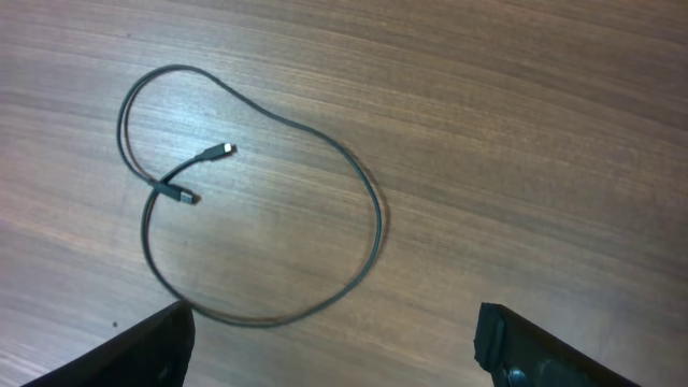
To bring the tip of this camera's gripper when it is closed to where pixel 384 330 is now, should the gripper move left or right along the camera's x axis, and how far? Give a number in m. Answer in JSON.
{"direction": "right", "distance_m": 0.042}

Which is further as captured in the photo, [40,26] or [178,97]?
[40,26]

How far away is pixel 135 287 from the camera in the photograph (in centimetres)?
36.5

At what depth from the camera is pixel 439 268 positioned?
32.3 centimetres

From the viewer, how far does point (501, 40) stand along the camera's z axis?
1.053 ft

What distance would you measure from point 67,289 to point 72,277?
1.4 centimetres

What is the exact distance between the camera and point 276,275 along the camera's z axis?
1.129 ft

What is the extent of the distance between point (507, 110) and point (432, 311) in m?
0.20

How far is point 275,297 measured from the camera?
1.128 ft

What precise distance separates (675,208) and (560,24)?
0.19m

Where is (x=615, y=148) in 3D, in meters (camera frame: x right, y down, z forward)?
(0.244, -0.039, 0.306)

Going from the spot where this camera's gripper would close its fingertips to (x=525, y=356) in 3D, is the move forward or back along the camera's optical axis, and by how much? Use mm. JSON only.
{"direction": "back", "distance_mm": 21}

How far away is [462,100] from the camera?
324 mm

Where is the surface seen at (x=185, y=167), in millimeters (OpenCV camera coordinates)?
(-161, -26, 360)

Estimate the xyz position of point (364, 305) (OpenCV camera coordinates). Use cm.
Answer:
(2.3, 10.8, 33.2)

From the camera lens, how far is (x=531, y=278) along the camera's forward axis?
12.30 inches

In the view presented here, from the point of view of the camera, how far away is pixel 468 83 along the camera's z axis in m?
0.32

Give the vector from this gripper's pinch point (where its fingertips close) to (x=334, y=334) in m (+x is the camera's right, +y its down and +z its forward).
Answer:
(-0.005, 0.102, 0.240)

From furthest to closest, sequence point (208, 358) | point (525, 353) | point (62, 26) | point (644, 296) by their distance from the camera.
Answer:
1. point (62, 26)
2. point (208, 358)
3. point (644, 296)
4. point (525, 353)

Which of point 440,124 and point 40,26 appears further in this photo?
point 40,26

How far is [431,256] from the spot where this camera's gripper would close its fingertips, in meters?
0.25

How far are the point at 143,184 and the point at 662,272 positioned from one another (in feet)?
1.63

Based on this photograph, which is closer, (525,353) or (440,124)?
(525,353)

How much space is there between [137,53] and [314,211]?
259mm

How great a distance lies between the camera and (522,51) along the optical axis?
31.8 cm

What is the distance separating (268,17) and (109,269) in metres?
0.31

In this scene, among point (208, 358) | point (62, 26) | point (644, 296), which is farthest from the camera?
point (62, 26)
